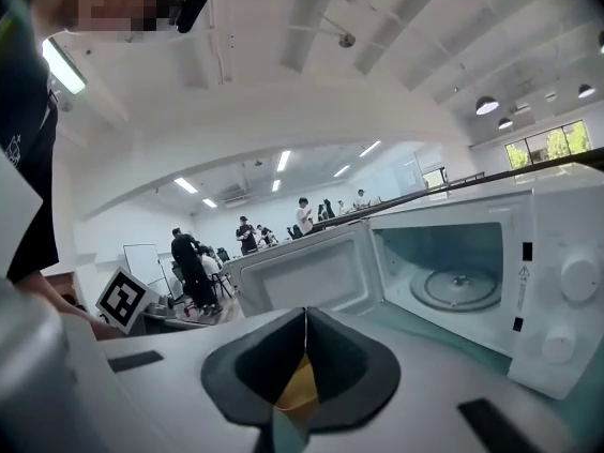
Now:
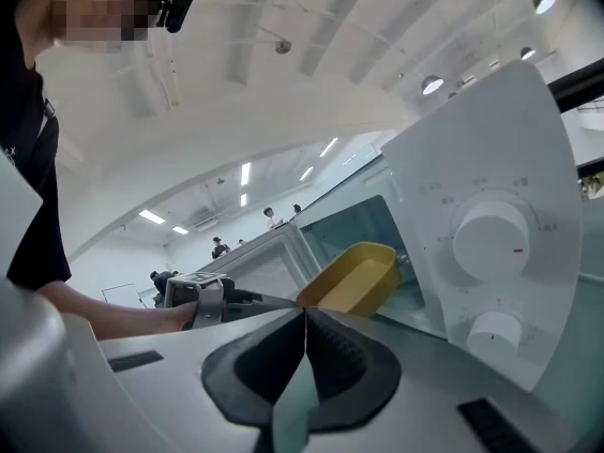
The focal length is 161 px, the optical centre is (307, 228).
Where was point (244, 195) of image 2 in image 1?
[278, 181]
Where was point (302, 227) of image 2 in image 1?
[375, 229]
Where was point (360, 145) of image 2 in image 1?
[402, 152]
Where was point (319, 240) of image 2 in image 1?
[384, 244]
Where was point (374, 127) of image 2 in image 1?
[420, 138]
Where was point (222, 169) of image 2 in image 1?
[263, 152]
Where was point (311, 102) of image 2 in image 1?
[362, 100]
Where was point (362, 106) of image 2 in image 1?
[412, 114]
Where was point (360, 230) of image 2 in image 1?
[419, 243]
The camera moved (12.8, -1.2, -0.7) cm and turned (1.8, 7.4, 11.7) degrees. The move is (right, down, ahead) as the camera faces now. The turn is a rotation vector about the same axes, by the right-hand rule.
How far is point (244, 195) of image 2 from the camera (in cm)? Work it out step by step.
Match in image 1: (278, 181)
Lens distortion: small
With the camera's turn undone = (278, 181) rotated by (-1.8, -7.4, -11.7) degrees = (248, 194)
Parallax in x = 248 - 244 = 4 px, too small to triangulate
Depth: about 468.4 cm
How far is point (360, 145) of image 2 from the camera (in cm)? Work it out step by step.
Match in image 1: (402, 152)
Lens distortion: too large to triangulate
Depth: about 474.7 cm
